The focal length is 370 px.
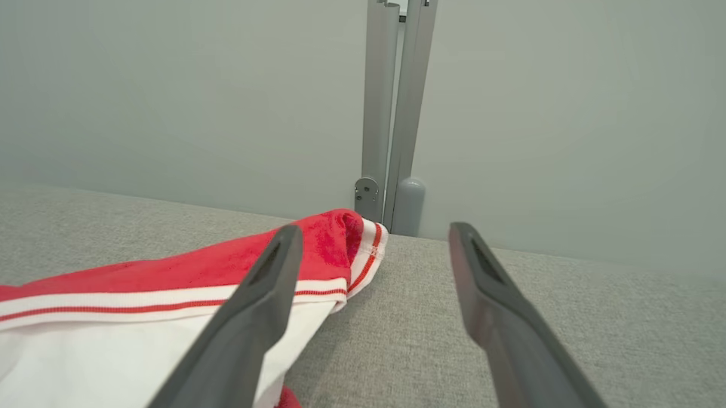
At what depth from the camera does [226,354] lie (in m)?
0.069

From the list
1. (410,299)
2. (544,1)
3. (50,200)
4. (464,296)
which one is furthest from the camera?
(544,1)

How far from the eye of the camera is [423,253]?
10.49 inches

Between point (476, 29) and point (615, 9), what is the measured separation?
0.469 feet

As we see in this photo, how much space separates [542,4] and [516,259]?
0.298 metres

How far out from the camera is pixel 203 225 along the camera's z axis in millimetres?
287

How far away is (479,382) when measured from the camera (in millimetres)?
181

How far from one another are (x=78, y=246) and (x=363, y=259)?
0.643ft

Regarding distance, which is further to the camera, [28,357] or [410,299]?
[410,299]

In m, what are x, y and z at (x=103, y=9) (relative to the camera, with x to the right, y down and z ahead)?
(-0.334, -0.251, 0.465)

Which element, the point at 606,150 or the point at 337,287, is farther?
the point at 606,150

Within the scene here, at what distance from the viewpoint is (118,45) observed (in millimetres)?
490

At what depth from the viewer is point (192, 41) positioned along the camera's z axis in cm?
47.4

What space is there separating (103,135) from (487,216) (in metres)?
0.617

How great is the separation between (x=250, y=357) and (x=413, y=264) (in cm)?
19.1

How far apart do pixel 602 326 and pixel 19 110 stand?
0.818 meters

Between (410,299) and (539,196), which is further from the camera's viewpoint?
(539,196)

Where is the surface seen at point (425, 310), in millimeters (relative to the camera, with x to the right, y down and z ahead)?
(37, 63, 219)

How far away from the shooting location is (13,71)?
53.9 centimetres

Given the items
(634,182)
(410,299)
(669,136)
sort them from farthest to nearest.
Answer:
(634,182)
(669,136)
(410,299)

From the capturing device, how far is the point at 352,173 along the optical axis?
0.558 m

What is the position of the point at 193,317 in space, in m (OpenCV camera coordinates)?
(-0.076, 0.051, 0.165)

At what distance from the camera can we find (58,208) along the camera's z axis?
0.948 feet
